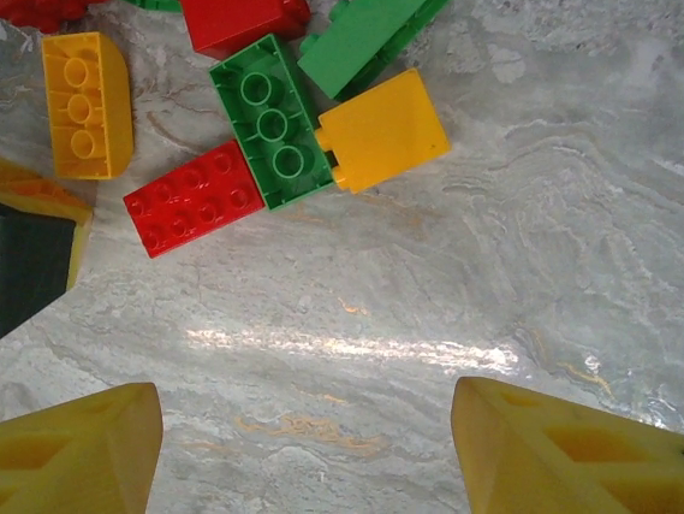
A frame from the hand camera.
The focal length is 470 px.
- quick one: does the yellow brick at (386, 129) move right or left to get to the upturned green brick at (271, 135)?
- Left.
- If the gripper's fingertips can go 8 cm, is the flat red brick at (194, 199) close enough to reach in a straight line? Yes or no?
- No.
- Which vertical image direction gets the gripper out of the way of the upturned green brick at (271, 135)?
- Down.
